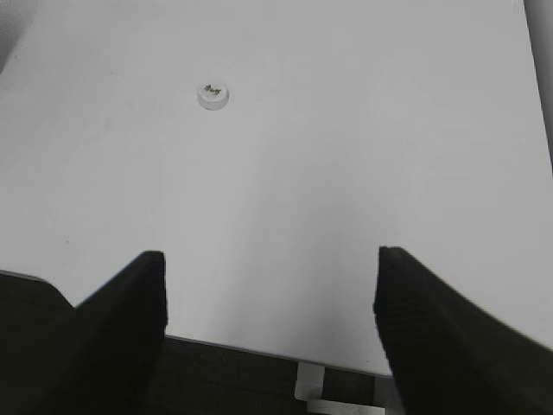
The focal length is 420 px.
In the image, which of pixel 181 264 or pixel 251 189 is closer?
pixel 181 264

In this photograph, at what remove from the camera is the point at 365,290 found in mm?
349

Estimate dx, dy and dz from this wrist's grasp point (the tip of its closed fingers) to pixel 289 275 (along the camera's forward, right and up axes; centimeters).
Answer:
(22.8, 1.0, -4.4)

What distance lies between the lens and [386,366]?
0.325m

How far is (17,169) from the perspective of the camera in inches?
14.48

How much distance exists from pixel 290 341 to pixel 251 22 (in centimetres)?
34.1

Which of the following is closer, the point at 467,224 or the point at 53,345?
the point at 53,345

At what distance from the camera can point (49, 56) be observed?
0.426m

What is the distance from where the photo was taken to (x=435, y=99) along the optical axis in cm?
45.0

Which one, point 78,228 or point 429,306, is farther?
point 78,228

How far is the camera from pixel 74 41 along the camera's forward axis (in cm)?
43.8

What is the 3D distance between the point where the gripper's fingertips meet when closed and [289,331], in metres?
0.224

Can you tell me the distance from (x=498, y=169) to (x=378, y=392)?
0.240 meters

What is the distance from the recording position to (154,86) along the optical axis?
0.422 m

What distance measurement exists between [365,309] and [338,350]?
1.56 inches

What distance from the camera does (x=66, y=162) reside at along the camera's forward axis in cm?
37.5

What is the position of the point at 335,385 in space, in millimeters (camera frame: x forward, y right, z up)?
(335, 45, -152)

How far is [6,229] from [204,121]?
0.618 feet

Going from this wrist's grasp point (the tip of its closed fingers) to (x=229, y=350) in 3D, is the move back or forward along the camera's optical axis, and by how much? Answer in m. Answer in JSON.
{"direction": "forward", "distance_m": 0.209}

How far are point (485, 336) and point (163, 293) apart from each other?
0.257ft

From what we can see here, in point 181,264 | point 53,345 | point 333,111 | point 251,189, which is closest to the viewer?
point 53,345

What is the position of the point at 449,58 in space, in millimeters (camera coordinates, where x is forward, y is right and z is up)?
(480, 192, 149)

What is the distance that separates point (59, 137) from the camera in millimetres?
386

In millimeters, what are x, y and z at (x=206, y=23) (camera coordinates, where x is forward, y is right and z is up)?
(467, -79, 184)

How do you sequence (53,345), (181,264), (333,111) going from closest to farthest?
(53,345)
(181,264)
(333,111)

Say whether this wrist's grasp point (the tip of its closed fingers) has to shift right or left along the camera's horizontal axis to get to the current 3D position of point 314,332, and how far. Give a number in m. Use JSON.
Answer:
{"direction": "right", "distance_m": 0.029}

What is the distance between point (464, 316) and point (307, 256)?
0.908 ft
